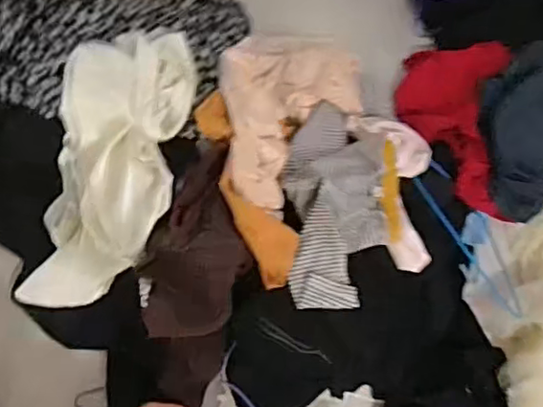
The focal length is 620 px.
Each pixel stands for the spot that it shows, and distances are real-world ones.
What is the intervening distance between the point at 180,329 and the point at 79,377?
20.3cm

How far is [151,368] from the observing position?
1.08 m

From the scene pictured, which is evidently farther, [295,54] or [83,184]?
[295,54]

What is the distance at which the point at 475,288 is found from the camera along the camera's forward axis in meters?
1.25

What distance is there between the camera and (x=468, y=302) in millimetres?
1265

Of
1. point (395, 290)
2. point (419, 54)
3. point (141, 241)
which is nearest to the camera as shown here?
point (141, 241)

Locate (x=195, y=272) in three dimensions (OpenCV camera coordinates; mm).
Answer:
(-130, 119, 1075)

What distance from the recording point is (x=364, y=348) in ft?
3.86

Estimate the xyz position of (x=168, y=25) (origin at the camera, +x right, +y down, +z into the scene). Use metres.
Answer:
(-0.189, -0.328, 1.144)

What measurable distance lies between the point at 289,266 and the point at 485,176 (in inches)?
17.92

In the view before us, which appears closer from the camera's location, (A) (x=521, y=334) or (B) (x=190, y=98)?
(B) (x=190, y=98)

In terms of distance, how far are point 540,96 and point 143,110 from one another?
2.589 feet

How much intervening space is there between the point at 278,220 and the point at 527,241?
22.76 inches

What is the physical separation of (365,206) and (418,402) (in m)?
0.41

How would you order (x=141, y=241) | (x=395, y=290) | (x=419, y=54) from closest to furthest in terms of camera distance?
(x=141, y=241), (x=395, y=290), (x=419, y=54)

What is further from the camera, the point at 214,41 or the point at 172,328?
the point at 214,41

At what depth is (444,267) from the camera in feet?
3.87

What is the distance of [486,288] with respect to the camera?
122.6 cm

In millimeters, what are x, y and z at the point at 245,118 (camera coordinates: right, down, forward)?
(-45, -152, 1101)

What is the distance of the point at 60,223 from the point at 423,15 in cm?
84.3

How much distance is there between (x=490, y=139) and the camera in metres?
1.25

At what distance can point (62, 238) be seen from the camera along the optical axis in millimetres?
1090

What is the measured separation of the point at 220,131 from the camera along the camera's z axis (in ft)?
3.64
